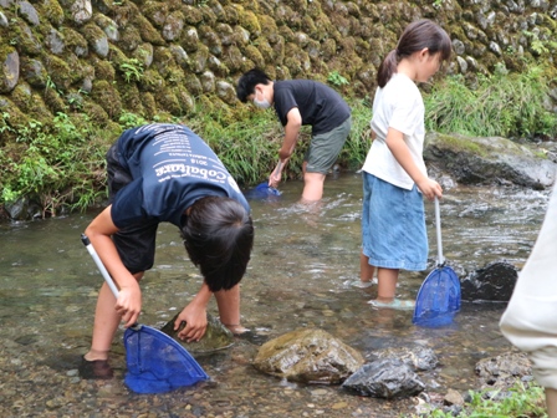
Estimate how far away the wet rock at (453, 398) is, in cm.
277.3
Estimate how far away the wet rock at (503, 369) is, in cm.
300.8
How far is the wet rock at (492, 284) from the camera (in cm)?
403.1
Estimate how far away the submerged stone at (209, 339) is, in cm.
327.1
